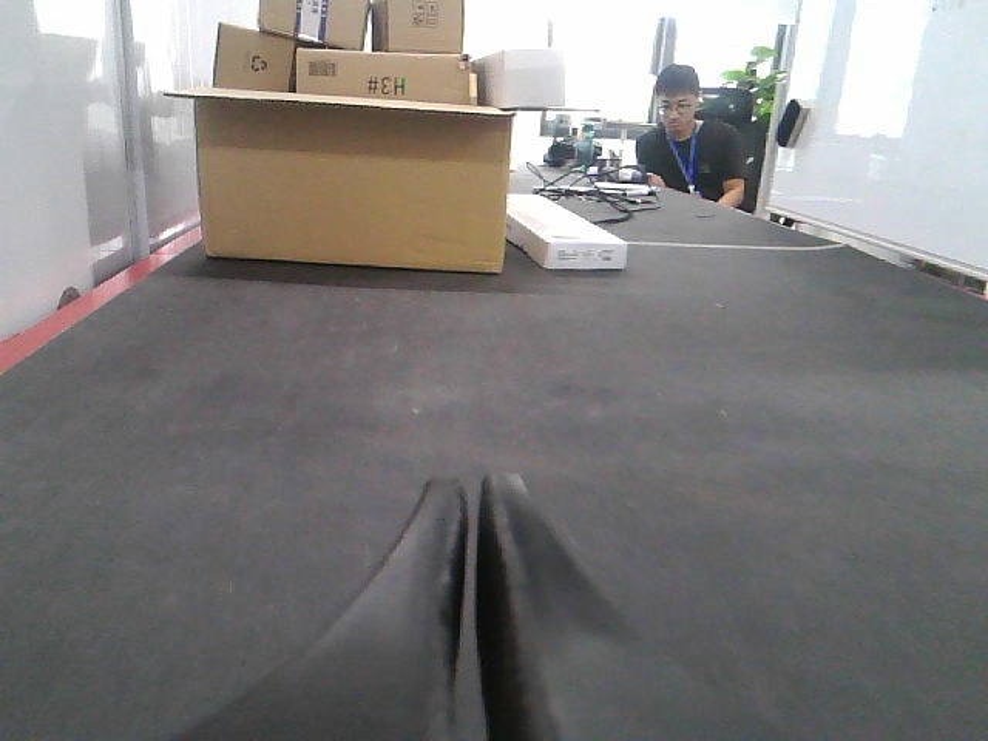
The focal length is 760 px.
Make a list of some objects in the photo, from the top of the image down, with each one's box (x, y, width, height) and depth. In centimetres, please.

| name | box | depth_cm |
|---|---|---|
| large brown cardboard box | [213, 23, 90, 70] | 112.4 |
| large brown cardboard box | [296, 49, 181, 56] | 113.2 |
| white box | [474, 49, 91, 61] | 102.1 |
| large brown cardboard box | [173, 88, 340, 185] | 111.6 |
| white flat box | [506, 195, 121, 75] | 127.1 |

